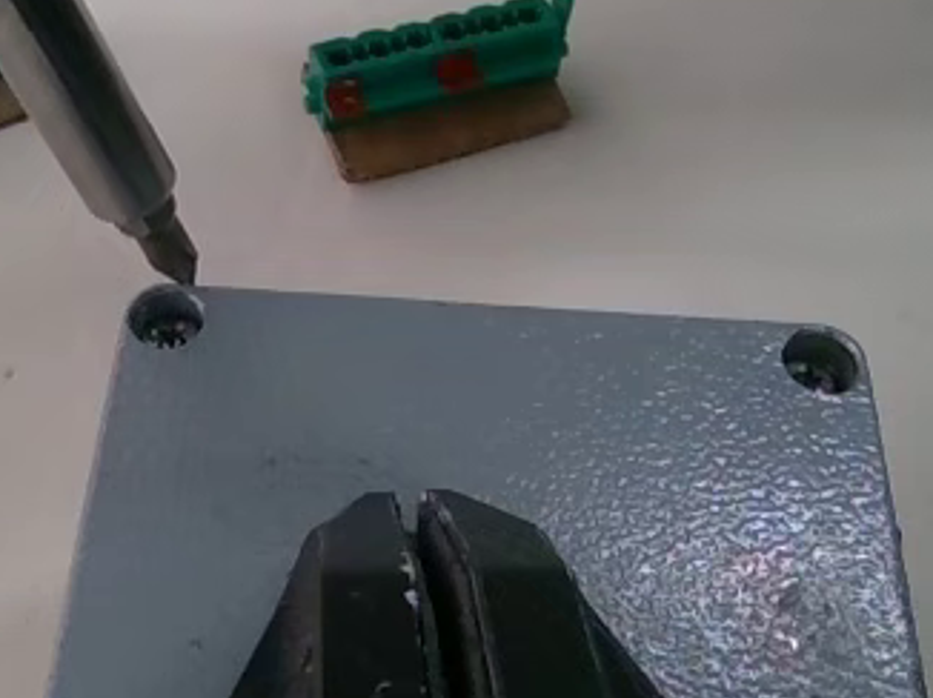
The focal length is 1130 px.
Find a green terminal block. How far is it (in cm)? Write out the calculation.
Location: (399, 70)
Opposite edges: (306, 93), (564, 28)
Span in pixels = √((564 - 306)² + (93 - 28)²) = 266 px
Real span ≈ 4.4 cm
Depth = focal length × real span / span in pixels = 1130 × 4.4 / 266 = 18.7 cm
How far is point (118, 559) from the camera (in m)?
0.099
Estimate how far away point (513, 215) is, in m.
0.187
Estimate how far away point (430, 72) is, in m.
0.186
